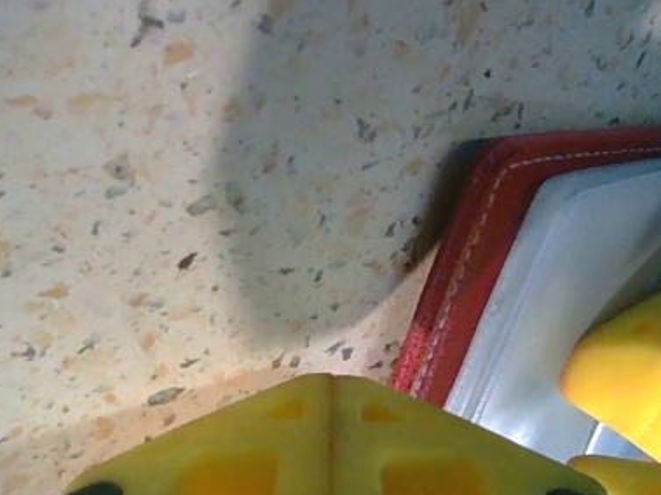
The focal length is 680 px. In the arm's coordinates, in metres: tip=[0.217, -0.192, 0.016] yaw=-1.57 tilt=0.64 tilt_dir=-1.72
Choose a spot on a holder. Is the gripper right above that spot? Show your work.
Holder: at (497, 236)
Going straight down, the gripper lands at: (301, 379)
Offset right in the image ≈ 0.032 m
Offset up in the image ≈ 0.015 m
Image right, in the arm's axes = (cos(yaw), sin(yaw)) = (cos(-1.57), sin(-1.57)) = (0.001, -1.000)
Image up, in the arm's axes = (-sin(yaw), cos(yaw)) = (1.000, 0.001)
Move = offset right × image right + offset up × image up = 0.032 × (0.001, -1.000) + 0.015 × (1.000, 0.001) = (0.015, -0.032) m
Target = tip + move = (0.217, -0.192) + (0.015, -0.032) = (0.232, -0.224) m
Length of the move = √(0.015² + (-0.032)²) = 0.035 m
Lined up (within 0.02 m)? 0.035 ≥ 0.02, so no
